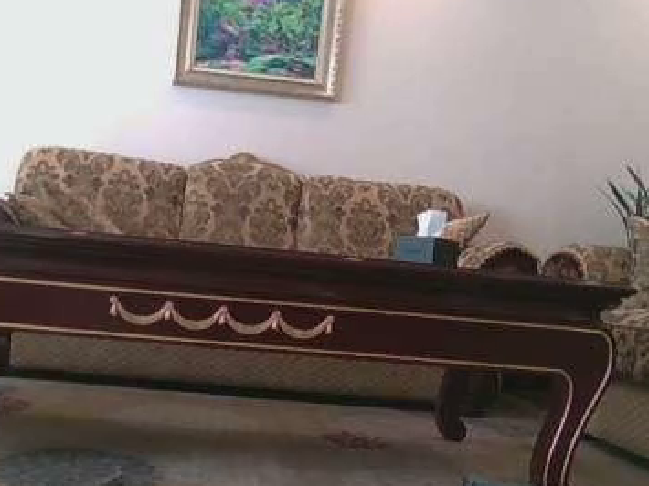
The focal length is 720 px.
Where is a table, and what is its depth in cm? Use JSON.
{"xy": [233, 311], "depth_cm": 145.3}
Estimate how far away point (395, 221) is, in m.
3.248
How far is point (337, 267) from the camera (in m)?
1.411
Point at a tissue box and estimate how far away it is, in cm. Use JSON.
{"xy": [428, 243], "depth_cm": 178.6}
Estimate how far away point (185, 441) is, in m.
1.919
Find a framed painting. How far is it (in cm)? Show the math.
Location: (260, 24)
Opposite edges: (179, 16), (343, 33)
Size in the image = √((343 − 179)² + (33 − 16)²) = 165 px
Actual size ≈ 80.1 cm
Depth = focal length × actual size ÷ size in the image = 720 × 80.1 ÷ 165 = 349.5 cm
